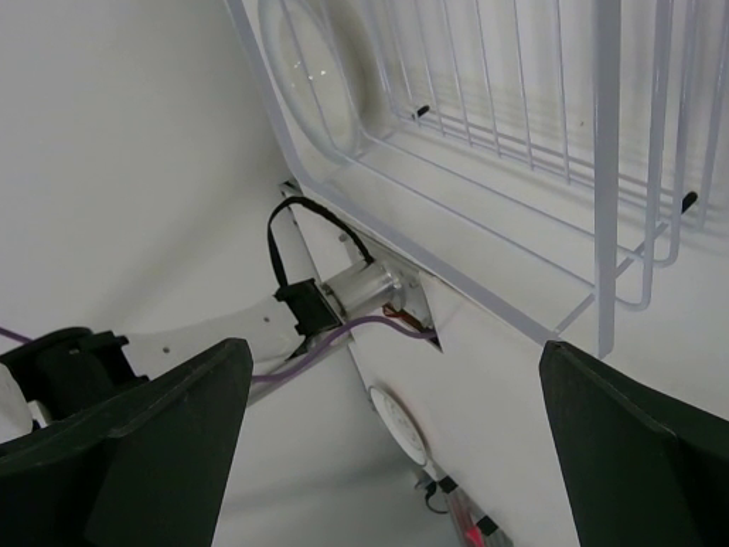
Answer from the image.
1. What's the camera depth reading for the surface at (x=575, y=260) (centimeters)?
38.6
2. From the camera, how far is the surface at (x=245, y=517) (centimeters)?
130.5
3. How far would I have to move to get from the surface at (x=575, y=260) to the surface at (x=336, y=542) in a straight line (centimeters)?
135.3
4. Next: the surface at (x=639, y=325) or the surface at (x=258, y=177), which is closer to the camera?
surface at (x=639, y=325)
